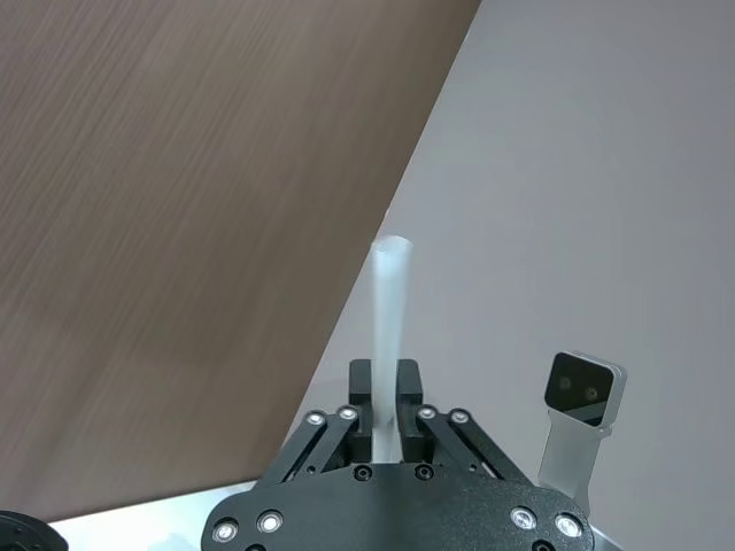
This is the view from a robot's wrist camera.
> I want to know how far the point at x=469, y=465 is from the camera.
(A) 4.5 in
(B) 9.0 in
(A)
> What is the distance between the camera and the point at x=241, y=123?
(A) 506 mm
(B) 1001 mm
(A)
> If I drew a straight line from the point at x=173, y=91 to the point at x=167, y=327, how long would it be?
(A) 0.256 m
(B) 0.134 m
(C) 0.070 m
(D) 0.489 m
(A)
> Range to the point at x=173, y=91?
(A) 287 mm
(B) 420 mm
(B)
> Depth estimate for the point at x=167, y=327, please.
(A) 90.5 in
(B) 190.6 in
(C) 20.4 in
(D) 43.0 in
(C)
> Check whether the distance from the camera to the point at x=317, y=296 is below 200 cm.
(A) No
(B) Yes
(B)
